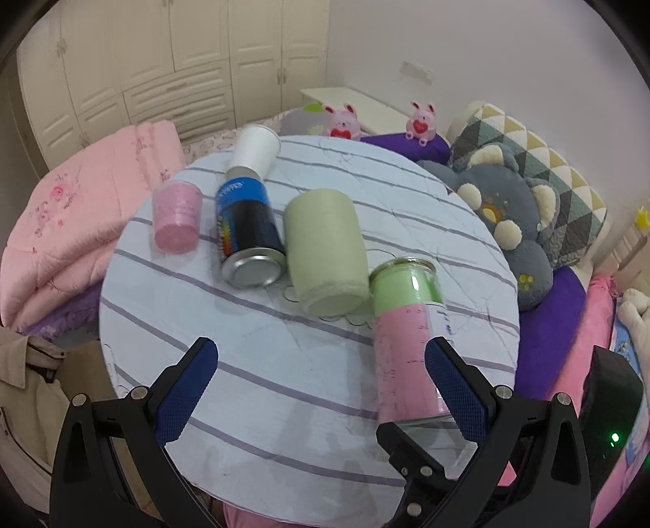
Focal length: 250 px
(1) Distance between the white paper cup near [256, 150] and the grey bear plush near [504, 219] please
Report lengths in cm.
Solution: 72.6
(2) Distance between the small pink cup near [176, 217] and the pale green cup near [325, 252] please
Report lengths in cm.
Solution: 16.8
(3) Distance between the spray can near [247, 231] and the point at [225, 214] please
Report lengths in cm.
Solution: 3.8
(4) Distance between the point at [466, 97] and the point at [510, 230] please
Report lengths in cm.
Solution: 75.0
(5) Distance between the point at [371, 153] and the point at [523, 343] please
Report lengths in cm.
Solution: 53.9
